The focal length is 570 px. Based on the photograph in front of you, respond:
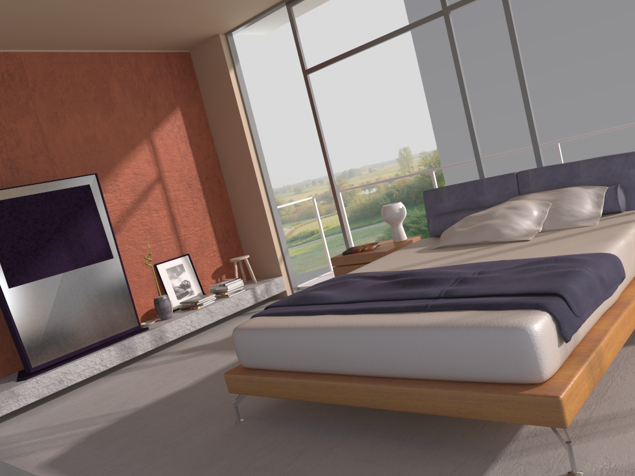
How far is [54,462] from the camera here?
3491mm

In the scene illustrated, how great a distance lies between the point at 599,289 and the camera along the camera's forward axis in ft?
8.44

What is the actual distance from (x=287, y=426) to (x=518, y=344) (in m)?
1.50

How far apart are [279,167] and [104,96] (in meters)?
17.6

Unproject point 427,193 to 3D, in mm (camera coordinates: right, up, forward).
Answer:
(946, 381, 4939)

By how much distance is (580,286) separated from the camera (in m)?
2.45

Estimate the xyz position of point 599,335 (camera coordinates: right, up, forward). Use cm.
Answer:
(124, -43, 252)

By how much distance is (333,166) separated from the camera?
2396cm

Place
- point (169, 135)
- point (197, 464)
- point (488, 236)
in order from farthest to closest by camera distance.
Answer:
point (169, 135)
point (488, 236)
point (197, 464)

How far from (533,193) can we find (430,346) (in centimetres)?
218

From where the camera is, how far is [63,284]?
507 centimetres

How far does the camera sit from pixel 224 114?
6.82m

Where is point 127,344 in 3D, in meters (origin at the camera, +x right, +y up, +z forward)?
(-1.76, -0.98, 5.30)

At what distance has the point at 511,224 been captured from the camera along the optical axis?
12.6 ft

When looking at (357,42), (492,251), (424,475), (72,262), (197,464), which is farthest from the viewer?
(357,42)

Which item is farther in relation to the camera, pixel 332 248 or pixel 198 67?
pixel 332 248

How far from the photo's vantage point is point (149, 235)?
6.25m

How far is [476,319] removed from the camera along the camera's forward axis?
234 centimetres

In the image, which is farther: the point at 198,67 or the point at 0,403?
the point at 198,67

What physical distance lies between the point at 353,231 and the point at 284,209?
120 inches

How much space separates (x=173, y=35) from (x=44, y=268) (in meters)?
2.86

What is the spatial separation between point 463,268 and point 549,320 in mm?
1000

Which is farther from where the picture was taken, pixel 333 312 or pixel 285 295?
pixel 285 295
